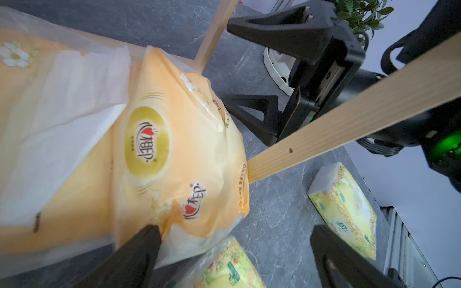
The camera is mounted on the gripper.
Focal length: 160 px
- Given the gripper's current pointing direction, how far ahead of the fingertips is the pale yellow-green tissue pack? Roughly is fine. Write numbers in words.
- thirteen centimetres
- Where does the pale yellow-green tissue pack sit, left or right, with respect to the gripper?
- right
